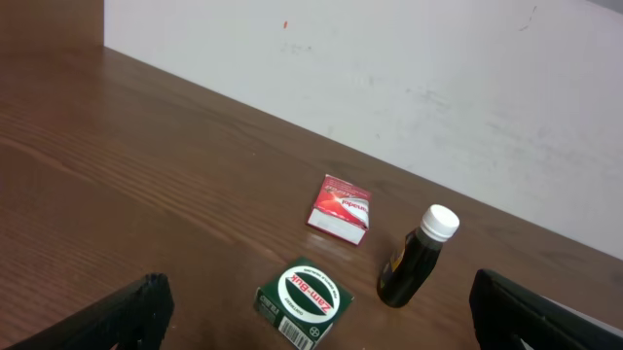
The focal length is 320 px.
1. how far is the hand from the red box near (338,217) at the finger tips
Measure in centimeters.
27.3
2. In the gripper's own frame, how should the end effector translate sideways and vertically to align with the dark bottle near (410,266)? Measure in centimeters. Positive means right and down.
[9.1, 13.6]
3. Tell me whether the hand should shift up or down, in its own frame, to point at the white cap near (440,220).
down
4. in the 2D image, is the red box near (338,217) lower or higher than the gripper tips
higher
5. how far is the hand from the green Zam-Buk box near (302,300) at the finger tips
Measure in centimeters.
17.7
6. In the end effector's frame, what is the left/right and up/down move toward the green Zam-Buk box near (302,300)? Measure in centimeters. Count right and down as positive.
[-1.0, 13.3]
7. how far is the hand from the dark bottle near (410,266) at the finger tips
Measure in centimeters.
22.8
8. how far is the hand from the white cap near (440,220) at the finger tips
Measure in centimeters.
21.3
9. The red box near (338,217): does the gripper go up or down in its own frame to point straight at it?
down
